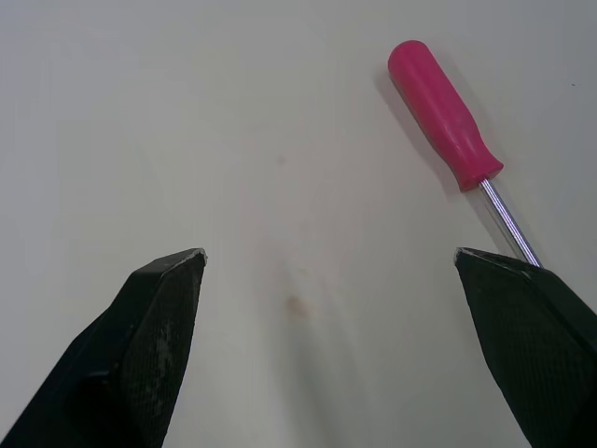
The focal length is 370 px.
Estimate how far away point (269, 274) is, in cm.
18.7
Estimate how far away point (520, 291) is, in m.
0.07
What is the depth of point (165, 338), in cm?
7.1
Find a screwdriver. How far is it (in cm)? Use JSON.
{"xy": [452, 130], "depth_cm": 17.7}
